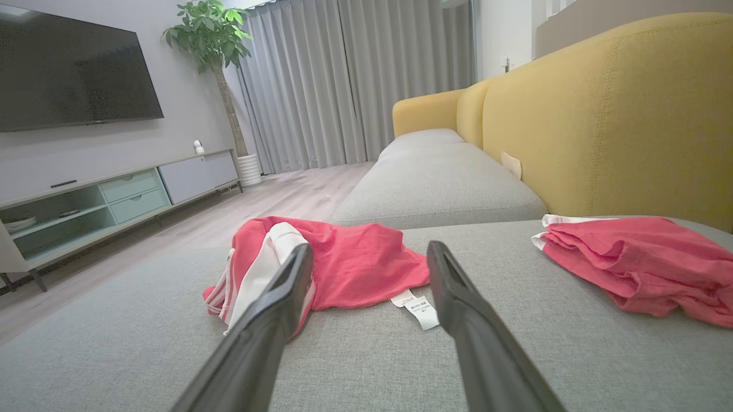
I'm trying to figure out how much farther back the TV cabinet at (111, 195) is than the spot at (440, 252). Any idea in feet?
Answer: 5.7
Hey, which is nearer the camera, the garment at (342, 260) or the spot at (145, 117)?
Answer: garment at (342, 260)
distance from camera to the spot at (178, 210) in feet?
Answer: 9.3
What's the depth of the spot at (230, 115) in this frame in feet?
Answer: 11.2
